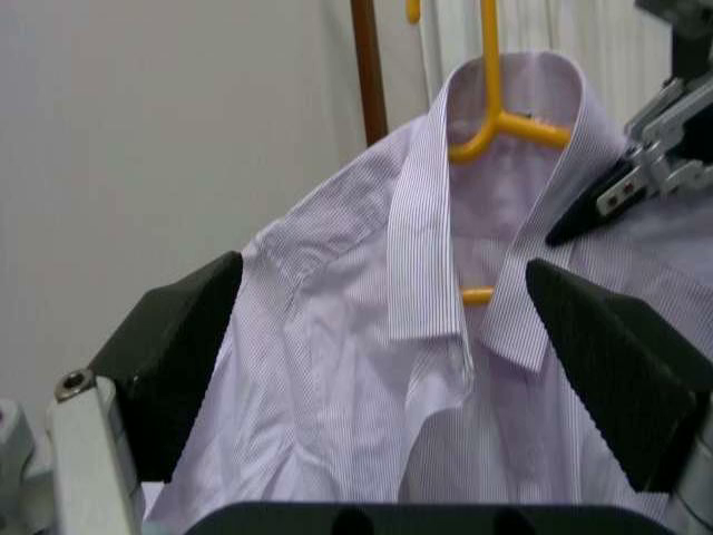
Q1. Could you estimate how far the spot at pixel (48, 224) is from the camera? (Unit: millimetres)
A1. Close to 489 mm.

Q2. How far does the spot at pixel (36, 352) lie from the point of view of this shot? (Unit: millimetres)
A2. Its depth is about 478 mm.

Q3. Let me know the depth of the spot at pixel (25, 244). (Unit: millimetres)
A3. Looks like 473 mm.

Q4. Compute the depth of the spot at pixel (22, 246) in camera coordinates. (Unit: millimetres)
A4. About 471 mm from the camera.

